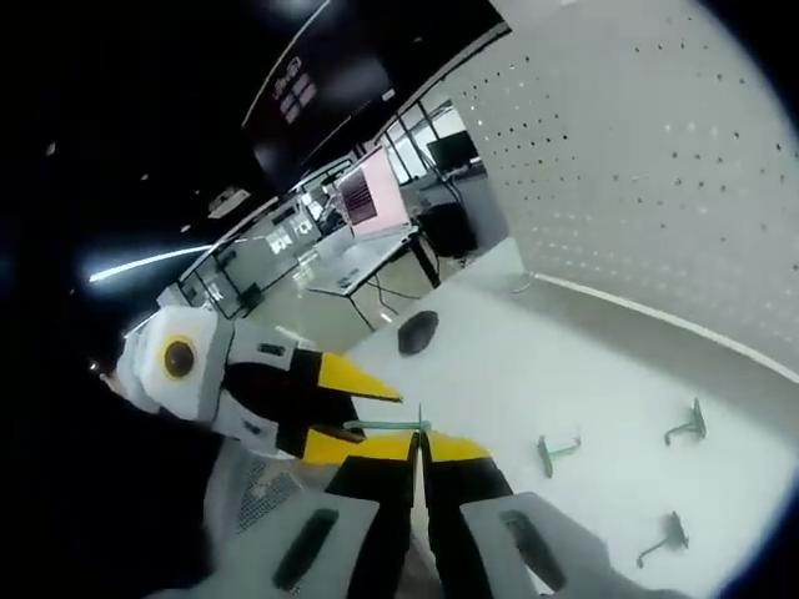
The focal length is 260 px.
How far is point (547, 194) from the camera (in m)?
0.301
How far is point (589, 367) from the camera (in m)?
0.249
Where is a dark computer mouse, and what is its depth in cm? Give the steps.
Pixel: (417, 331)
Endpoints: (407, 322), (429, 344)
Apparent span = √((429 - 407)² + (344 - 322)²) = 31 px
Real span ≈ 5.5 cm
Distance = focal length · real span / apparent span = 260 · 5.5 / 31 = 46.1 cm
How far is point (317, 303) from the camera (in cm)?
381.0
